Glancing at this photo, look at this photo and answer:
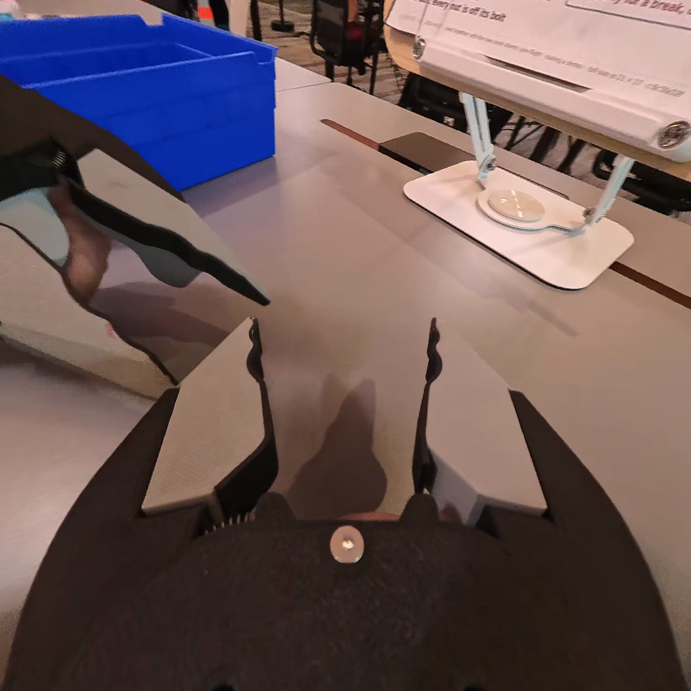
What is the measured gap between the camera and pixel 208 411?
0.263 ft

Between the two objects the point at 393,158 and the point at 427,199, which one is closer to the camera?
the point at 427,199

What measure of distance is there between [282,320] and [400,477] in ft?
0.452

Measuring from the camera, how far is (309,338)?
21.6 cm

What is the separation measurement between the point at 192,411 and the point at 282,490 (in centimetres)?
9.7

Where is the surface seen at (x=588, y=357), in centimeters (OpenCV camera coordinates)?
(18.7, 0.9, 22.3)

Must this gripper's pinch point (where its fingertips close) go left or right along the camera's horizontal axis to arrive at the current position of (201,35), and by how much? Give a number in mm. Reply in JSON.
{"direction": "left", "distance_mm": 175}

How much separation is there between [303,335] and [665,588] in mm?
239

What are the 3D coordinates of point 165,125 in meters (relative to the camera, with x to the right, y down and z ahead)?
(-0.167, -0.204, 0.269)

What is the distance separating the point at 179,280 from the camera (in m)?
0.182

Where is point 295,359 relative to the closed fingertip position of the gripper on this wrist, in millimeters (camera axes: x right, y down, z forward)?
(-35, 25, 52)

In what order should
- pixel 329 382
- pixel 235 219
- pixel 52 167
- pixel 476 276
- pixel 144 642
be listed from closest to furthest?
pixel 144 642 → pixel 52 167 → pixel 329 382 → pixel 476 276 → pixel 235 219

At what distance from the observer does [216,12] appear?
117.67 inches

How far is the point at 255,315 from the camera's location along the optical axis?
8.91 inches

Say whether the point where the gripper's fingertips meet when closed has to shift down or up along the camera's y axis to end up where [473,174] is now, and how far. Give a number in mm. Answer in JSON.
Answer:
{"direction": "up", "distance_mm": 215}

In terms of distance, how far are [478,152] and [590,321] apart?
23.1 centimetres

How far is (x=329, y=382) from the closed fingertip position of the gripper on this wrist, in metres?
0.060

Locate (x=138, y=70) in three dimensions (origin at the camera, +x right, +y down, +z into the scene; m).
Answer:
(-0.164, -0.219, 0.230)

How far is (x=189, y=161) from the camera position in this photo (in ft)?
1.009

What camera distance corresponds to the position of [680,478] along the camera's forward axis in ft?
0.568

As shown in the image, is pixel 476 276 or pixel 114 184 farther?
pixel 476 276

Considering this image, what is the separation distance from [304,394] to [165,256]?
0.374 ft

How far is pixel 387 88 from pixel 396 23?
3.778m

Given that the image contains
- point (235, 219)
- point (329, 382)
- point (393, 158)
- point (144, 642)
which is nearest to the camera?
point (144, 642)

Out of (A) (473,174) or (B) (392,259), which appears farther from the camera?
(A) (473,174)

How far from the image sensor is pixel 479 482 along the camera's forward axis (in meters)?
0.064

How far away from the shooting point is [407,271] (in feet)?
0.881
